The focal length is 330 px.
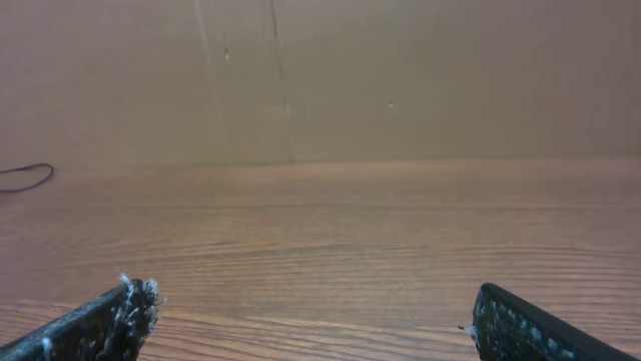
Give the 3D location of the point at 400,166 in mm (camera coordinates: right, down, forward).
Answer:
(154, -23, 606)

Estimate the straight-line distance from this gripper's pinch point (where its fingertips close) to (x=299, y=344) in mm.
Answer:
240

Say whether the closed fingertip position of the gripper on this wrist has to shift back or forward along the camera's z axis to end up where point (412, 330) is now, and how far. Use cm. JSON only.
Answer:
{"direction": "forward", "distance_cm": 20.8}

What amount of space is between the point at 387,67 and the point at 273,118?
0.23m

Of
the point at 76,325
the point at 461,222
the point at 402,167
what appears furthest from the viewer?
the point at 402,167

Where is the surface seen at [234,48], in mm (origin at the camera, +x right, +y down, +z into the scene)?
(-151, -238, 591)

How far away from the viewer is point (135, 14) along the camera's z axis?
0.59 metres

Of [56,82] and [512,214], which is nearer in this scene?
[512,214]

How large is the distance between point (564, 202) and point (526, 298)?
0.21 m

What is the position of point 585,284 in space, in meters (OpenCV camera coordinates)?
(0.272, 0.107, 0.327)

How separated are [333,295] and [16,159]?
900mm

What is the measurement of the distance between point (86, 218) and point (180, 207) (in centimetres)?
16.7

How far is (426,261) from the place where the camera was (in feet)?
1.25

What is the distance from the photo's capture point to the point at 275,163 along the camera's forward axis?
2.227 feet

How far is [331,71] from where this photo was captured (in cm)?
58.1

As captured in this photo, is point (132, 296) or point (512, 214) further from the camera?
point (512, 214)

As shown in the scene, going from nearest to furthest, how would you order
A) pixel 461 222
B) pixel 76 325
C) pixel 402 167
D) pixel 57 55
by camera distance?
pixel 76 325
pixel 461 222
pixel 402 167
pixel 57 55

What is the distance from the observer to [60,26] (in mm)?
624

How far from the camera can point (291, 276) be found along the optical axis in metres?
0.38

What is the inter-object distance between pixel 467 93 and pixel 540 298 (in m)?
0.36

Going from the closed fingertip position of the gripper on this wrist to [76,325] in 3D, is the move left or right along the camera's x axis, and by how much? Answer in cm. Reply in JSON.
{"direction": "left", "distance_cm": 4.9}

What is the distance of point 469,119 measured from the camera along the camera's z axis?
1.899ft

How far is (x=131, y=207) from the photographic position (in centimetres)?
57.4

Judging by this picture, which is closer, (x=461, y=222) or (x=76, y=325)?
(x=76, y=325)

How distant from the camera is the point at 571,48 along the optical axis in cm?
50.6

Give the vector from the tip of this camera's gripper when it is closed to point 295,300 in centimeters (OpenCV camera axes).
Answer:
(-2.3, 9.5, 25.5)

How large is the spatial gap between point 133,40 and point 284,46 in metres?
0.30
